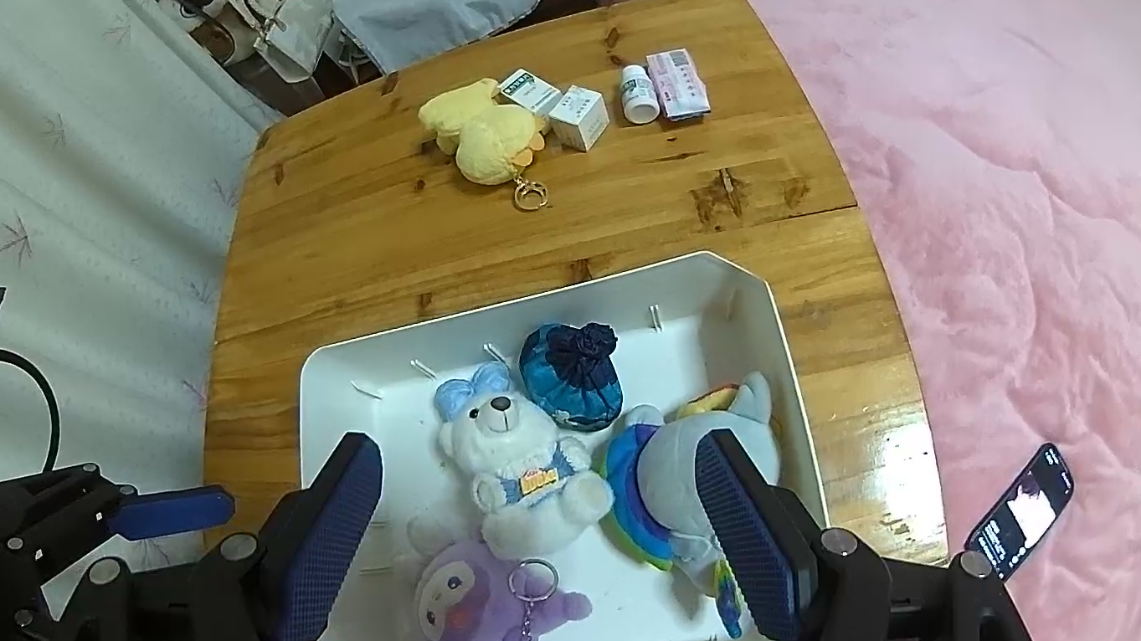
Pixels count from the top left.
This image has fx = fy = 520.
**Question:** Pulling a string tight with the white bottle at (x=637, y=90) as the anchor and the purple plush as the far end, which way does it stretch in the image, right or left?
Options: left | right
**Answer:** left

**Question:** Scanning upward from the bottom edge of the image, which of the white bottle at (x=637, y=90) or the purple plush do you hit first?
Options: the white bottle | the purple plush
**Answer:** the purple plush

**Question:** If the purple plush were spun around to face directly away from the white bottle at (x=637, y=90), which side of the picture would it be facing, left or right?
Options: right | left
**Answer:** left

